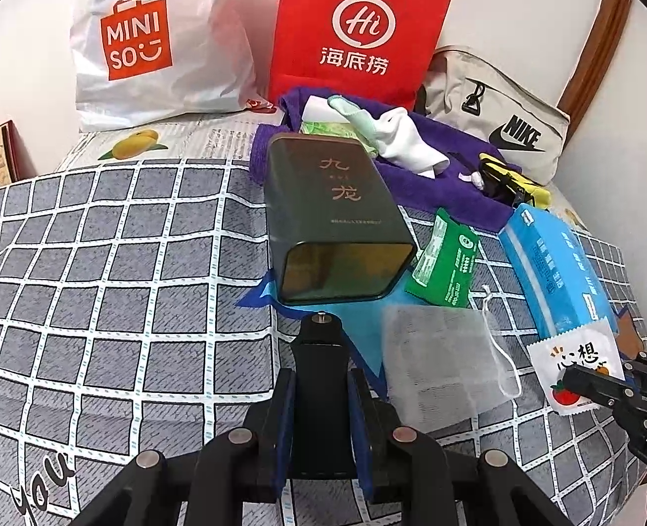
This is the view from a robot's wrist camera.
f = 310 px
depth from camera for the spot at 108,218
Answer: The range from the camera to the spot at 108,218 is 20.7 centimetres.
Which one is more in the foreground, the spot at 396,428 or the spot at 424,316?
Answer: Of the spot at 396,428 and the spot at 424,316, the camera is closer to the spot at 396,428.
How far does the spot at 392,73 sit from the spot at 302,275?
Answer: In the real scene, the spot at 302,275 and the spot at 392,73 are separated by 37.3 centimetres, point to point.
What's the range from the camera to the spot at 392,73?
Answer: Measured from the camera, the spot at 392,73 is 38.0 centimetres away.
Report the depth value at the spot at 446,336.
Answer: The spot at 446,336 appears at a camera distance of 20.5 centimetres.
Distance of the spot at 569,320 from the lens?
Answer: The estimated depth of the spot at 569,320 from the camera is 19.2 centimetres.
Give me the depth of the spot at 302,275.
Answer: The z-distance from the camera to the spot at 302,275 is 17.8 centimetres.
